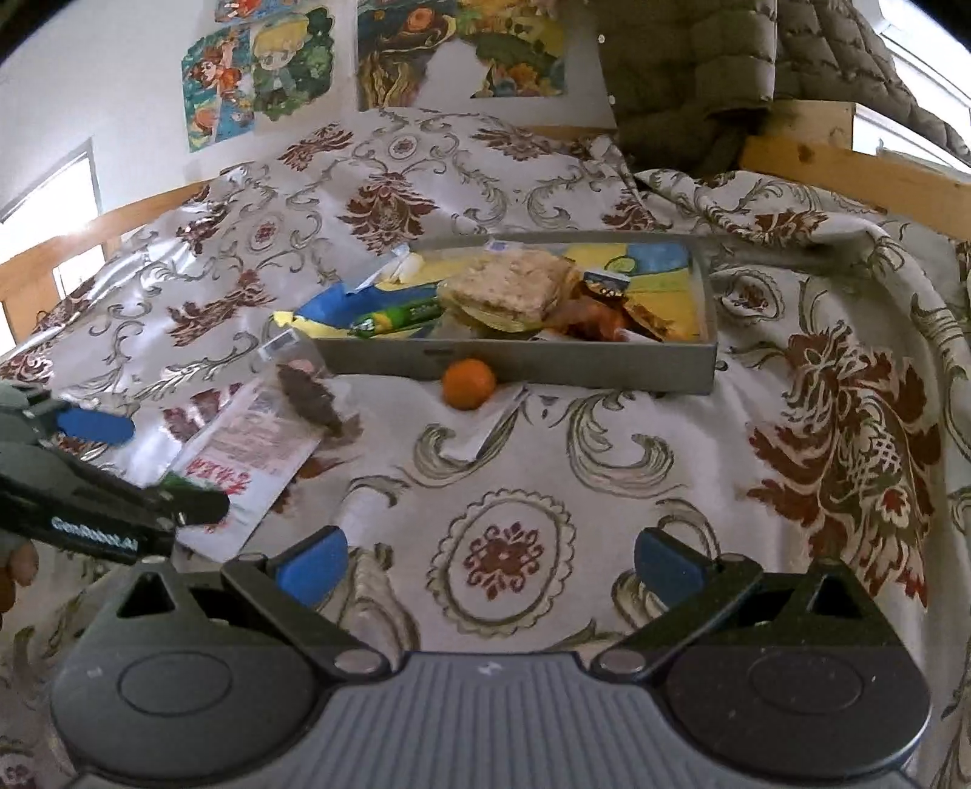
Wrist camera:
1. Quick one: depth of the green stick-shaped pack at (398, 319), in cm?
33.8
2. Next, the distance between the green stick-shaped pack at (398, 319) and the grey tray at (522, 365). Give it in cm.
11.4
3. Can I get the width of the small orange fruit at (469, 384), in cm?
3.6
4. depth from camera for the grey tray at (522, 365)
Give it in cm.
28.5
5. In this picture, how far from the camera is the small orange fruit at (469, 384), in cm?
28.1
